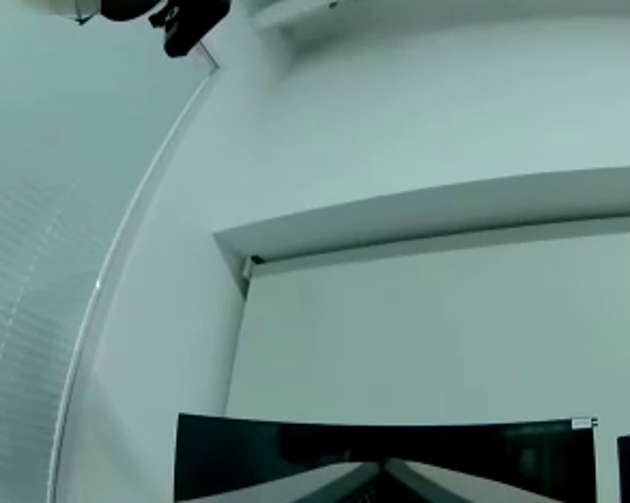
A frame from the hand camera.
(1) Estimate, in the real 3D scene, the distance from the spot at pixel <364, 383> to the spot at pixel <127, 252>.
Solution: Roughly 25.7 in.
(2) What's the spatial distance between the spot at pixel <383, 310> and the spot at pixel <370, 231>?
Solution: Roughly 9.5 in.
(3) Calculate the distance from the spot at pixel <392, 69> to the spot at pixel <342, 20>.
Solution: Roughly 29.1 in.
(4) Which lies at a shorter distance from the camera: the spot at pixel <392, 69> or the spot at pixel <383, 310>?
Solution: The spot at pixel <383, 310>.
